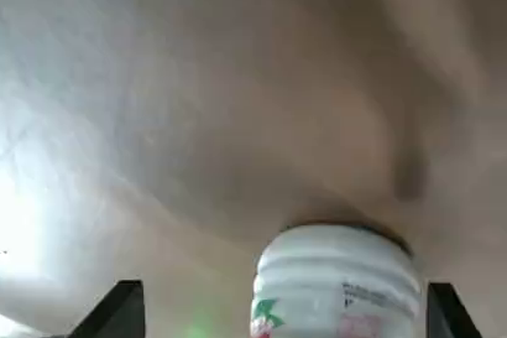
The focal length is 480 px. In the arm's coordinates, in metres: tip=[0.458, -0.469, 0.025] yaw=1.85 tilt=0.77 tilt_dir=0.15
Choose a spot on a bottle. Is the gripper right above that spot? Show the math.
Bottle: pixel (338, 292)
Spot straight below the gripper: (288, 288)
Error right in the image ≈ 0.017 m
Error up in the image ≈ -0.004 m
Image right, in the arm's axes = (cos(yaw), sin(yaw)) = (cos(1.85), sin(1.85)) = (-0.276, 0.961)
Image up, in the arm's axes = (-sin(yaw), cos(yaw)) = (-0.961, -0.276)
Move = error right * image right + error up * image up = 0.017 * (-0.276, 0.961) + (-0.004) * (-0.961, -0.276) = (-0.001, 0.017) m
Target = tip + move = (0.458, -0.469) + (-0.001, 0.017) = (0.457, -0.452) m
Distance to move = sqrt((-0.001)^2 + 0.017^2) = 0.017 m
Lined up (within 0.02 m)? 0.017 < 0.02, so yes
